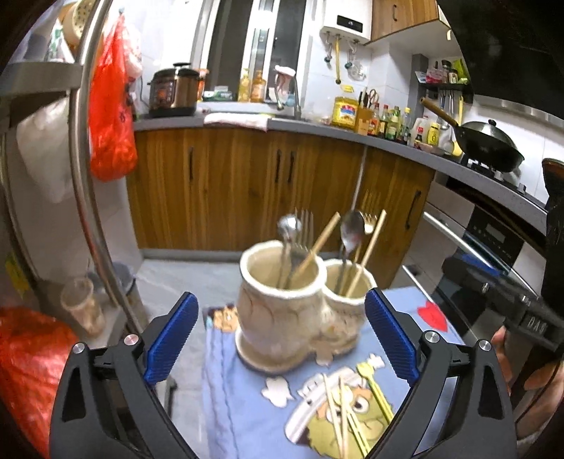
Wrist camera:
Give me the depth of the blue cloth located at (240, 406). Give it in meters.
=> Roughly 0.194 m.
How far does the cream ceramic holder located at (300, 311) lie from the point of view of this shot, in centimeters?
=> Close to 19.2 cm.
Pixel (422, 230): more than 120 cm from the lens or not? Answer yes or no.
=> no
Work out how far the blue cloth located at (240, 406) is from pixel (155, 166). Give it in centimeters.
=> It comes to 100.4 cm.
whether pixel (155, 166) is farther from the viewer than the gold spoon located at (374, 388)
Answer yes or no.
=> yes
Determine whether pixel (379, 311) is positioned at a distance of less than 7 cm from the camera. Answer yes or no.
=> no
